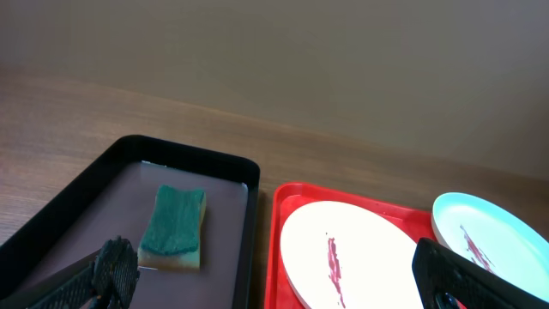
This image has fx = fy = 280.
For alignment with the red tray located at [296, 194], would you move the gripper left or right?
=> Right
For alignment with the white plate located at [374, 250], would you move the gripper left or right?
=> Right
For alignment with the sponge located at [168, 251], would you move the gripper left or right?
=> Left
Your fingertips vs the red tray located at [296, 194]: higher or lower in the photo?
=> Lower
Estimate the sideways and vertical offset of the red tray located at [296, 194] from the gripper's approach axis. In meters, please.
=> Right: 0.03 meters, down: 0.16 meters
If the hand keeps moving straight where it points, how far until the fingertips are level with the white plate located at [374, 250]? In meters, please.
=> 0.19 meters
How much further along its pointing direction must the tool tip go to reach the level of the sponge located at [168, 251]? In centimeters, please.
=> 11 centimeters
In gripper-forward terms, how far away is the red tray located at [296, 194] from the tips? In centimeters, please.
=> 27 centimeters
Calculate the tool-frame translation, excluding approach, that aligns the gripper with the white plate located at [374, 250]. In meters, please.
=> Right: 0.12 meters, down: 0.19 meters
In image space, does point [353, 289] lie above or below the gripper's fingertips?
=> Below
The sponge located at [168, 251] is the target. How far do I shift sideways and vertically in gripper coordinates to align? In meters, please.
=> Left: 0.09 meters, down: 0.11 meters
